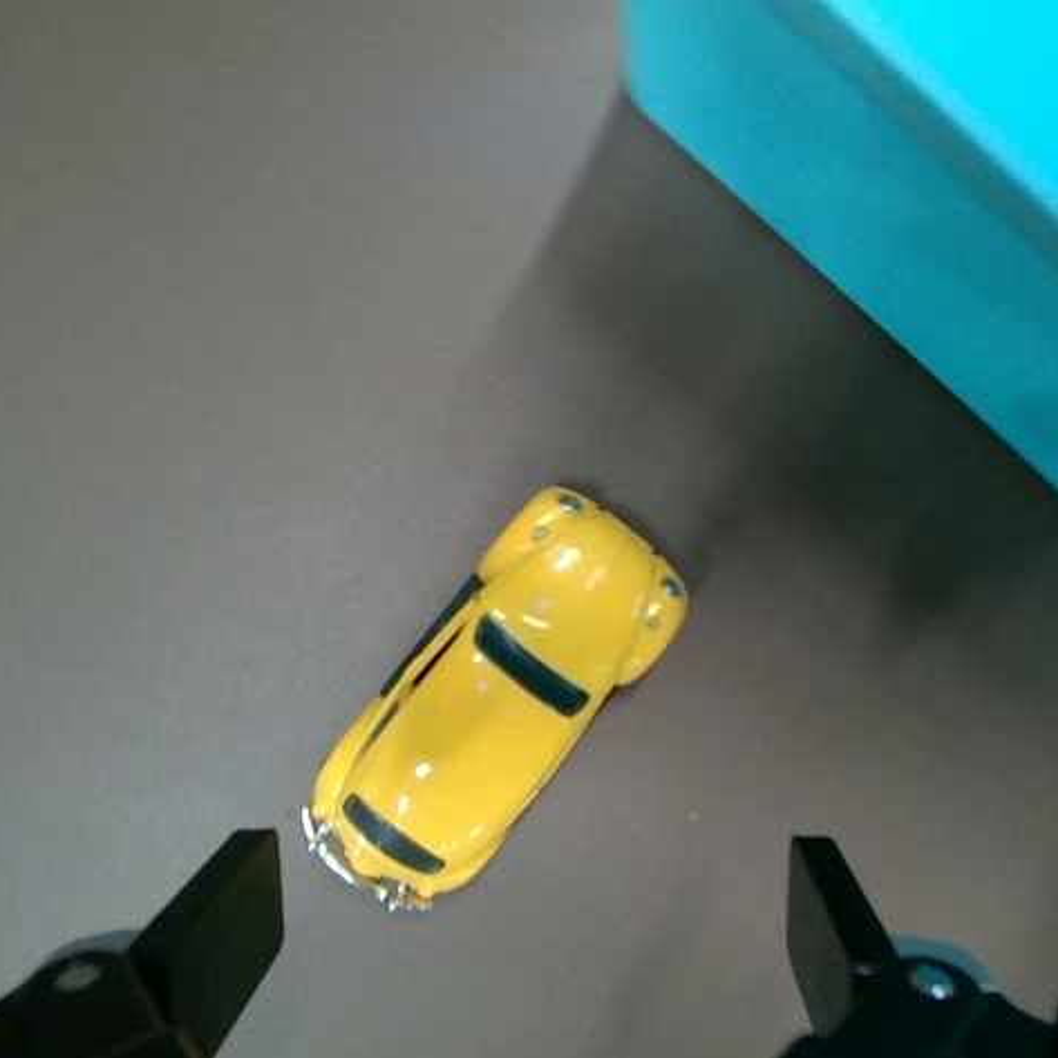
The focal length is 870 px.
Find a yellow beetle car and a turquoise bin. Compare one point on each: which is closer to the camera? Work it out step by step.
Yellow beetle car: at (573, 605), depth: about 19.8 cm
Turquoise bin: at (1054, 191), depth: about 11.9 cm
Depths: 11.9 < 19.8
Answer: turquoise bin
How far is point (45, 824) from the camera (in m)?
0.22
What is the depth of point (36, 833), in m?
0.22
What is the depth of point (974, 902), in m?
0.23
